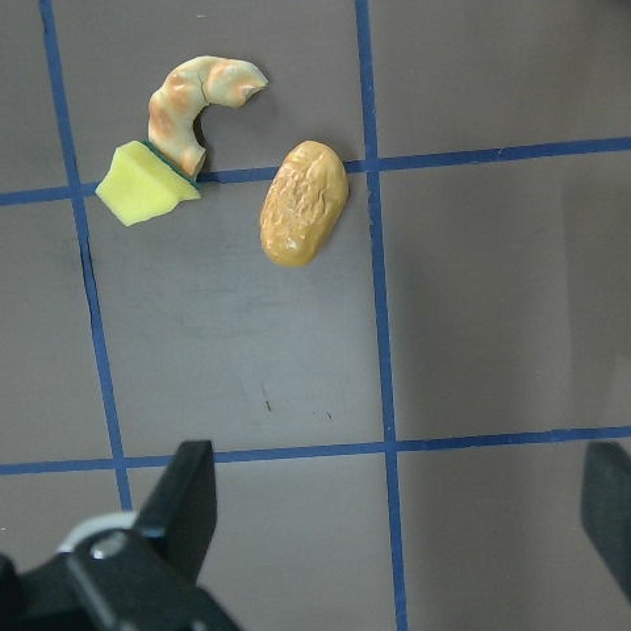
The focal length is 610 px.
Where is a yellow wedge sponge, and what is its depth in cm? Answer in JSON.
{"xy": [146, 183], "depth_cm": 43.7}
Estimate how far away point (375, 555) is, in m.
0.521
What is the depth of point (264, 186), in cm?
48.1
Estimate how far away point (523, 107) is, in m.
0.467
